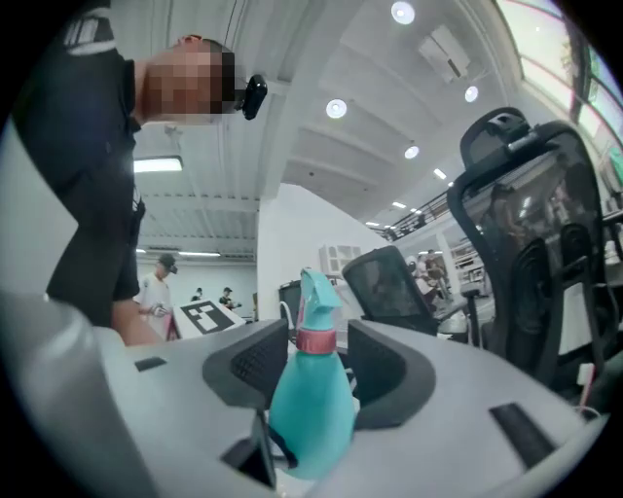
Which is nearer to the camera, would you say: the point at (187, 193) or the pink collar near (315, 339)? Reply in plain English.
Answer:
Closer: the pink collar near (315, 339)
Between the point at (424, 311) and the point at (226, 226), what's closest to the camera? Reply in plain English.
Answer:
That would be the point at (424, 311).
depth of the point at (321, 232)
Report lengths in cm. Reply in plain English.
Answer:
Around 331 cm.
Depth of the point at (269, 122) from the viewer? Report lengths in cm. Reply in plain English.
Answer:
Close to 127 cm.
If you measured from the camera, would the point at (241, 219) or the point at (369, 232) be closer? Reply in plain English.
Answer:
It's the point at (241, 219).
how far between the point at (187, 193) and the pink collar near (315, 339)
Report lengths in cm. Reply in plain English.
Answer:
Just about 309 cm.
